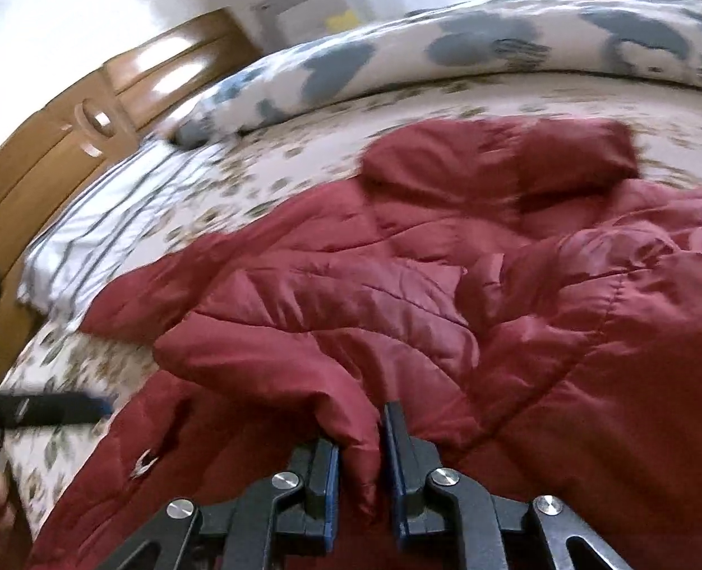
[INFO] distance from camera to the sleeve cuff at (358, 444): 91 millimetres
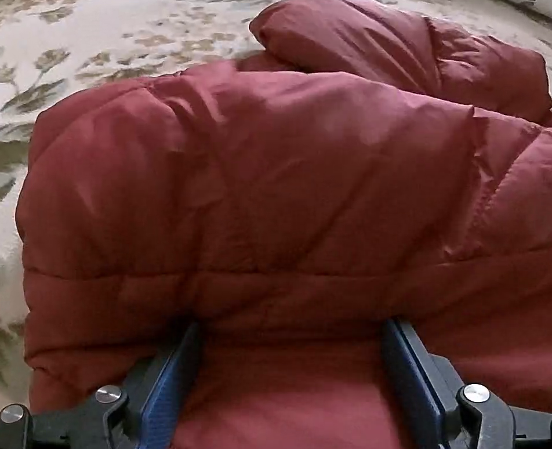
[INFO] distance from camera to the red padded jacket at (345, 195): 101 millimetres
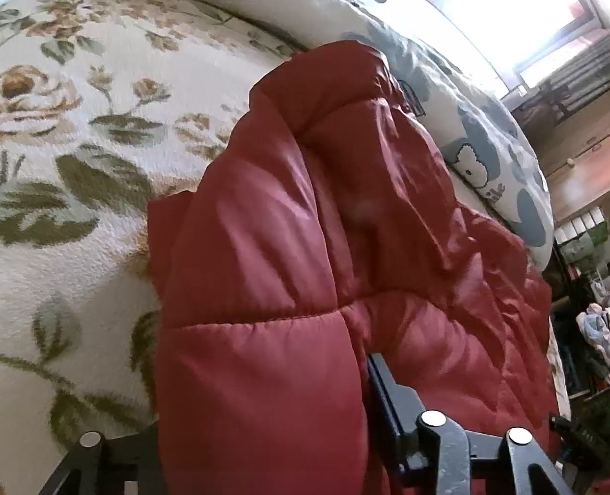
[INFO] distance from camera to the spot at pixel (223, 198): 91 millimetres
